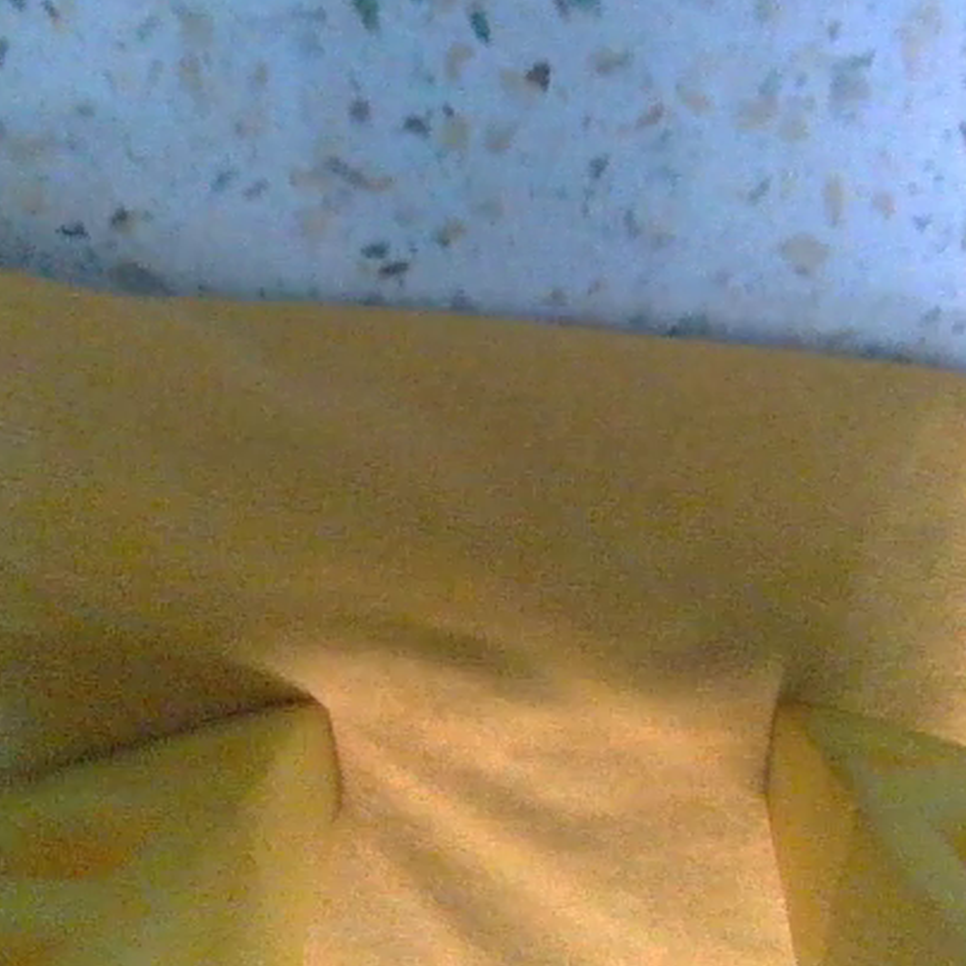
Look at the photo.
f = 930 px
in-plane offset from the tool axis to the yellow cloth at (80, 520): Left: 3.8 cm and up: 3.0 cm
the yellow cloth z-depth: 7.6 cm
